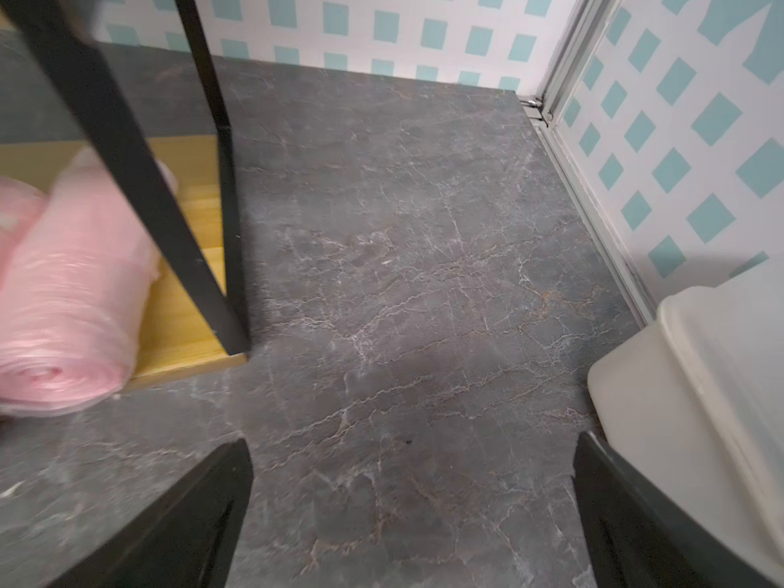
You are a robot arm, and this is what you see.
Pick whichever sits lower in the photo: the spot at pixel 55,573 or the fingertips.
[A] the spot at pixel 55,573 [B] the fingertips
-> [A] the spot at pixel 55,573
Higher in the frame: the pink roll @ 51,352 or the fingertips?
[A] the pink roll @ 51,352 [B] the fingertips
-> [A] the pink roll @ 51,352
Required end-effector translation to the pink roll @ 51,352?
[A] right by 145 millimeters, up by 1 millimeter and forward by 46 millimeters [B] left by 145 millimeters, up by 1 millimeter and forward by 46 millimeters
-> [B] left by 145 millimeters, up by 1 millimeter and forward by 46 millimeters
